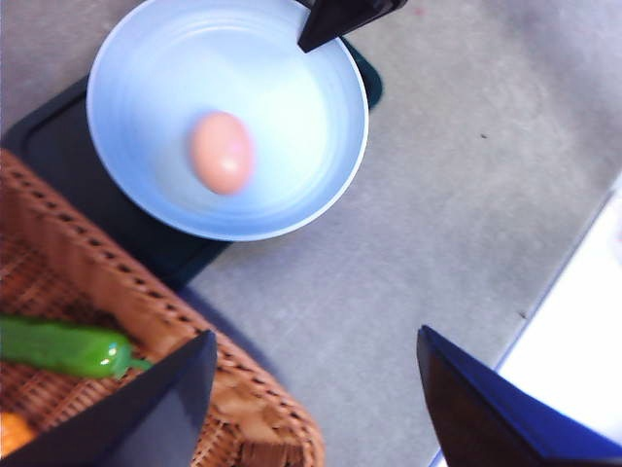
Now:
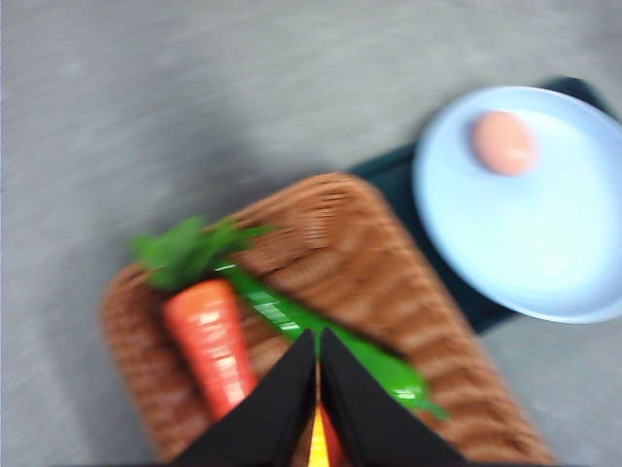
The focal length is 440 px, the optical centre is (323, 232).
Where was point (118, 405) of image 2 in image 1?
out of view
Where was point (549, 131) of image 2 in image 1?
[240, 28]
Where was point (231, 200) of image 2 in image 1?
out of view
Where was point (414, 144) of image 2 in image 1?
[87, 78]
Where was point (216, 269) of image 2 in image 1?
out of view
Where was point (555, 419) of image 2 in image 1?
[302, 320]
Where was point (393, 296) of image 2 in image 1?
[72, 259]
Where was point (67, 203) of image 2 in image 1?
out of view
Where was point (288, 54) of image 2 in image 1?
out of view
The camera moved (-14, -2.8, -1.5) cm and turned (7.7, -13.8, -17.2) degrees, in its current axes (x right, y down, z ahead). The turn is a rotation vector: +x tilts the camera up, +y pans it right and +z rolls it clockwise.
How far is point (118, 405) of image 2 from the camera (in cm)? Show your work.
Same point in image 1: out of view, so can't triangulate
Depth ~ 31.6 cm
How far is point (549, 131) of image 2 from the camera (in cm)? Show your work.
Same point in image 1: (240, 28)
Lens distortion: small
Corrected for the turn = (240, 28) rotated by (-7.7, 13.8, 17.2) degrees = (399, 97)
Parallax in x = 399 - 549 = -150 px
Pixels from centre = 399 - 323 = 76 px
Depth = (focal length * move right - pixels from centre * move ahead) / parallax = (440 * (-14) - 76 * (-1.5)) / (-150) = (-6160 - (-114)) / (-150) = -6046 / (-150) = 40.3 cm
